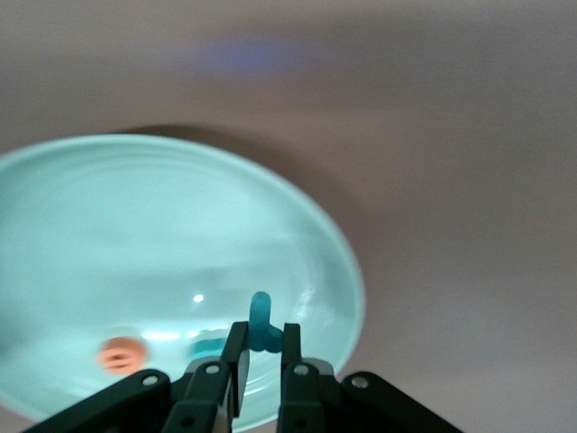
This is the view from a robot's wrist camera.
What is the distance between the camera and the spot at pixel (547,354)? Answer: Approximately 24.9 cm
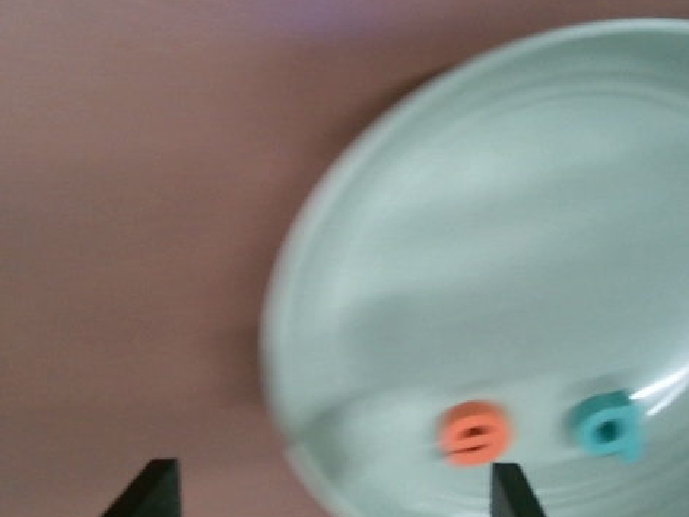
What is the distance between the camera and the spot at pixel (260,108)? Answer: Approximately 16.9 cm
